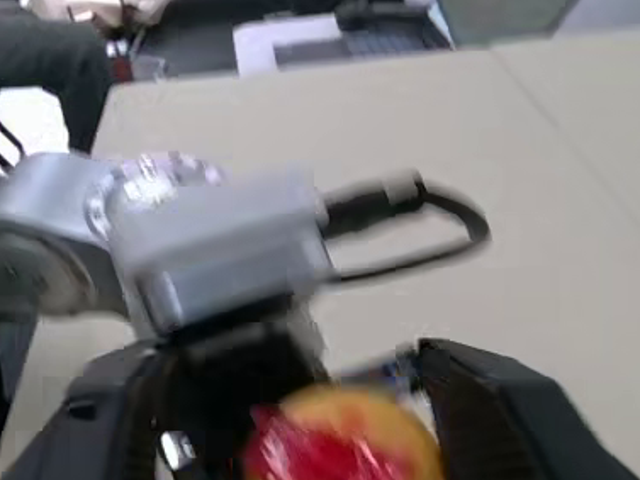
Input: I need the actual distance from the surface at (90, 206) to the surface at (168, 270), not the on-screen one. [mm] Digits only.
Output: 87
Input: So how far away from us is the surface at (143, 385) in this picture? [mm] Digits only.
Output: 80
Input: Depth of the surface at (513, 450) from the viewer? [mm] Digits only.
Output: 74
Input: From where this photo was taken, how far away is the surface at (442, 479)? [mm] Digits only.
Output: 94
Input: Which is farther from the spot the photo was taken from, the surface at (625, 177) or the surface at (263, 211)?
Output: surface at (625, 177)
